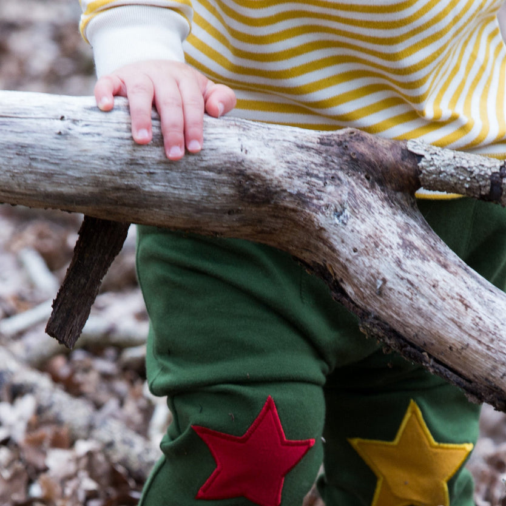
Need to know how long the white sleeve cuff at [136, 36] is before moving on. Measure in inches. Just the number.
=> 2.4
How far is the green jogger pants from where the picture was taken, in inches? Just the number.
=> 30.2
